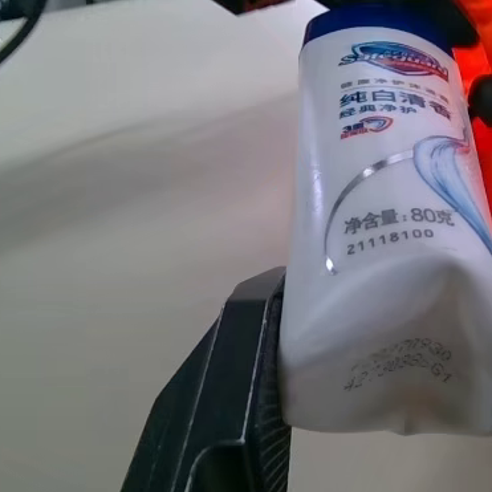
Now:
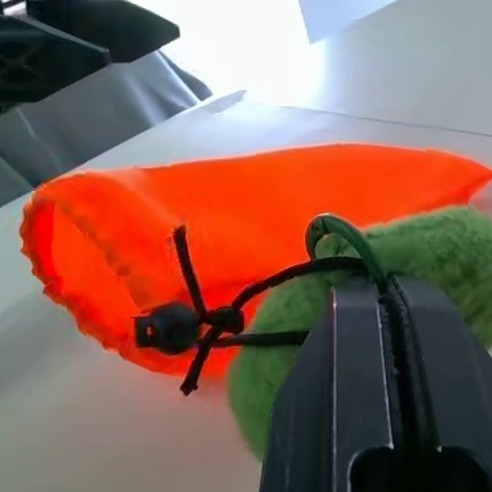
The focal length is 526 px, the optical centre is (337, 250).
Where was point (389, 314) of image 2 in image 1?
on the gripper
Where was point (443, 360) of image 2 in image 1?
on the gripper
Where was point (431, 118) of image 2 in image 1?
out of view
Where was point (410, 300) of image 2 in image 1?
on the gripper
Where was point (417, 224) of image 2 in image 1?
moved
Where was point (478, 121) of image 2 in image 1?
out of view
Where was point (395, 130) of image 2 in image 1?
out of view
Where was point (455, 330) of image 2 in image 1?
on the gripper
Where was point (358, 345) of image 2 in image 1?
on the gripper
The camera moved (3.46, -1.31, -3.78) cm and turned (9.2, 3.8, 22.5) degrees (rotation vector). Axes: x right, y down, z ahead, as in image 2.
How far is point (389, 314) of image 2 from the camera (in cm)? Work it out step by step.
Same point in image 1: it moves with the camera, so can't triangulate
Estimated depth: about 8.1 cm
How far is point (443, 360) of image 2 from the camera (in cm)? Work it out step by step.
Same point in image 1: it moves with the camera, so can't triangulate
Estimated depth: about 6.6 cm
